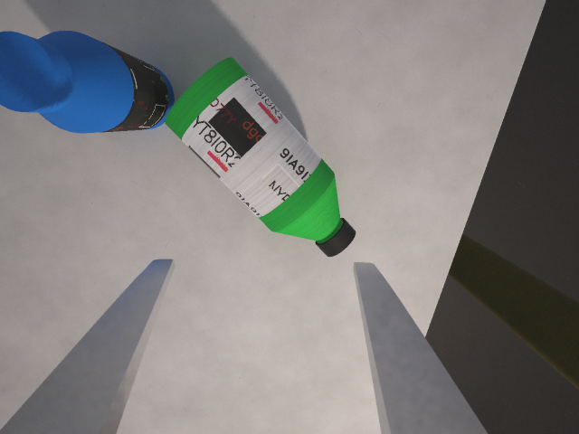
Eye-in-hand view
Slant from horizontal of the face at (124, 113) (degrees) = 90 degrees
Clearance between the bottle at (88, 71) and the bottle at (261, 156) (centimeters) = 1.0 centimeters
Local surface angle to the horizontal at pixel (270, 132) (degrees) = 35 degrees
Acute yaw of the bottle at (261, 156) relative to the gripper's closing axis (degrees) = 47 degrees
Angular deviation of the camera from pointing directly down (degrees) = 16 degrees
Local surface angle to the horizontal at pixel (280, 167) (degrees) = 14 degrees
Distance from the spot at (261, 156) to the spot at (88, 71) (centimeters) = 10.0 centimeters
